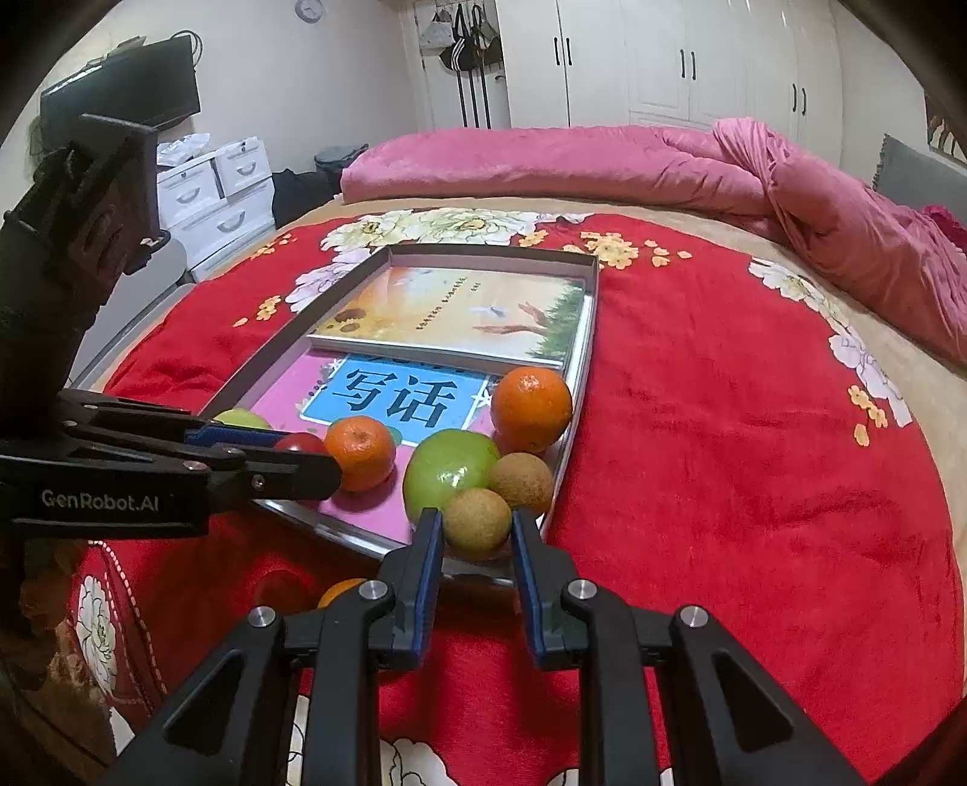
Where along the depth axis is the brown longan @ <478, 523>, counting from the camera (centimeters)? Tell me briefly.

The z-distance from the camera to the brown longan @ <478, 523> is 11 centimeters.

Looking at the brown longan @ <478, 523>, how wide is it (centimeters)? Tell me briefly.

The real-world width of the brown longan @ <478, 523> is close to 2 centimeters.

